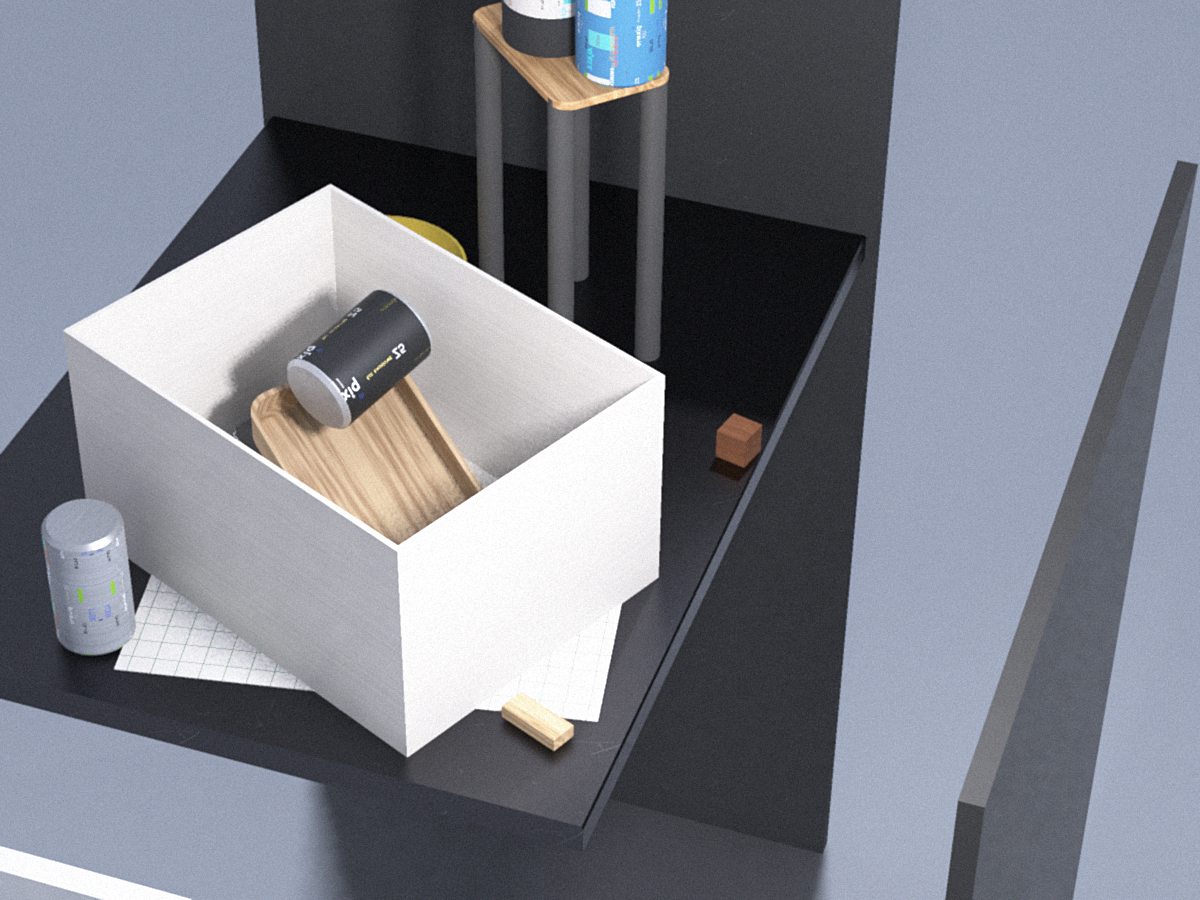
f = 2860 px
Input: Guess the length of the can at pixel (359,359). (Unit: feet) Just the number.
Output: 0.4
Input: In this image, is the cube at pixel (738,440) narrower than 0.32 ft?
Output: yes
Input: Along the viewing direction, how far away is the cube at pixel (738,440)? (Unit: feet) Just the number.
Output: 8.4
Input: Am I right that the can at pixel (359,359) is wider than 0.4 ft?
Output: no
